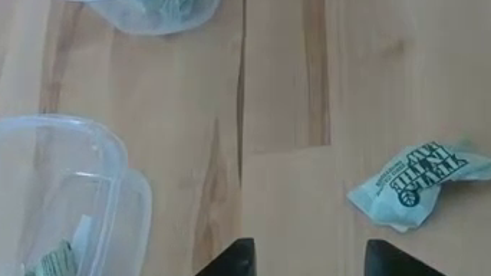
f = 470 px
the green-and-white packet at (398, 196) along-axis distance ahead of gripper (inches) ... 3
left or right from the jaws to the green-and-white packet at (398, 196) ... right
